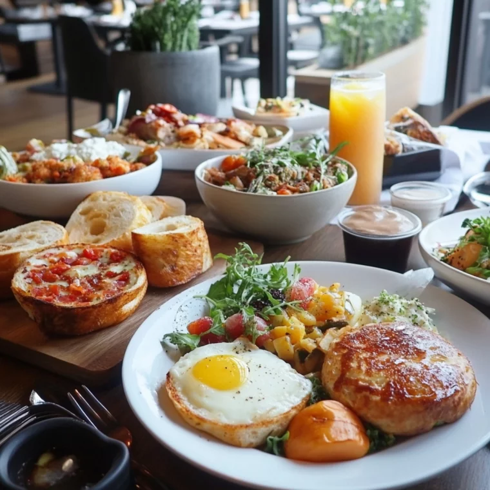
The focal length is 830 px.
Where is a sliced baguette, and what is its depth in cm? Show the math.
Pixel: (80, 308)
Endpoints: (15, 298), (146, 289)
Size in the image = √((146 - 15)² + (298 - 289)²) = 131 px
Physical size ≈ 10.6 cm
Distance from the camera = focal length × physical size / size in the image = 830 × 10.6 / 131 = 67.2 cm
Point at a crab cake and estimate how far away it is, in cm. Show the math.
Pixel: (398, 377)
Endpoints: (325, 358), (474, 395)
Size in the image = √((474 - 325)² + (395 - 358)²) = 154 px
Physical size ≈ 10.5 cm
Distance from the camera = focal length × physical size / size in the image = 830 × 10.5 / 154 = 56.6 cm
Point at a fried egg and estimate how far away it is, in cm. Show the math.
Pixel: (236, 392)
Endpoints: (167, 380), (305, 403)
Size in the image = √((305 - 167)² + (403 - 380)²) = 140 px
Physical size ≈ 9.8 cm
Distance from the camera = focal length × physical size / size in the image = 830 × 9.8 / 140 = 58.1 cm
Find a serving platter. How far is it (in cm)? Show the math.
Pixel: (191, 155)
Endpoints: (73, 139), (288, 141)
Size in the image = √((288 - 73)² + (141 - 139)²) = 215 px
Physical size ≈ 25.3 cm
Distance from the camera = focal length × physical size / size in the image = 830 × 25.3 / 215 = 97.7 cm
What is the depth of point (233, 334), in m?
0.65
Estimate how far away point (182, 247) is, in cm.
74.7
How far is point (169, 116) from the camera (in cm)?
107.0
